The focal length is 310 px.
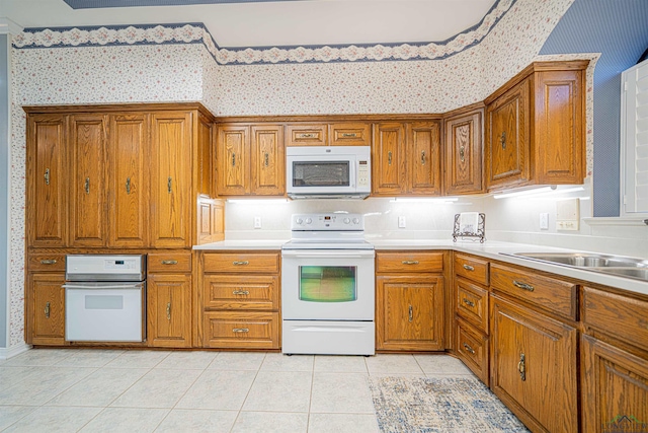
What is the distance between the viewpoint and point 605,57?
188 centimetres

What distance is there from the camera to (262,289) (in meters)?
2.63

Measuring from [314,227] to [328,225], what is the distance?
144mm

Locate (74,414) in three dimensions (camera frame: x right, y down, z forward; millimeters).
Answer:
(-1464, 1158, 1812)

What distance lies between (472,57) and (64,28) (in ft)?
11.9

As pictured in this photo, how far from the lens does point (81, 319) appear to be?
2621 mm

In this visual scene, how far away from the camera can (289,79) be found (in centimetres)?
302

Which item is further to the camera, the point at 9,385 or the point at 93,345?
the point at 93,345

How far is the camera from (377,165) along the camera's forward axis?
2939 millimetres

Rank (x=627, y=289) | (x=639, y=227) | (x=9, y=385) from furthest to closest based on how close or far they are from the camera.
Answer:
(x=9, y=385) > (x=639, y=227) > (x=627, y=289)

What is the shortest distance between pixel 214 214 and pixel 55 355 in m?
1.71

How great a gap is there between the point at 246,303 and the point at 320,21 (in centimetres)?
248

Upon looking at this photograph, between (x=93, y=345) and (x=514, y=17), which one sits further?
(x=93, y=345)

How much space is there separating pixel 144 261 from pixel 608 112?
3.51 metres

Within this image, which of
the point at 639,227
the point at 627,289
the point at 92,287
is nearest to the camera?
the point at 627,289

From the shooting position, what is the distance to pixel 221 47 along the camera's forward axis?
9.86ft

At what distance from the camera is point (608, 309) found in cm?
114

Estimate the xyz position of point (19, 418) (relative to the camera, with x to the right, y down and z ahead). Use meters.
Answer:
(-1.75, 1.16, 1.78)

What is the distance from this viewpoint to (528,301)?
1.60 metres

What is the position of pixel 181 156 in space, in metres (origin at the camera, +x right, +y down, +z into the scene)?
(-1.22, -0.51, 2.65)

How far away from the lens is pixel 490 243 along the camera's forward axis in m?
2.66

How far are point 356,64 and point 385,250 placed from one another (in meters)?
1.82

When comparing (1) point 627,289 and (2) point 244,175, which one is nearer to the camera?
(1) point 627,289
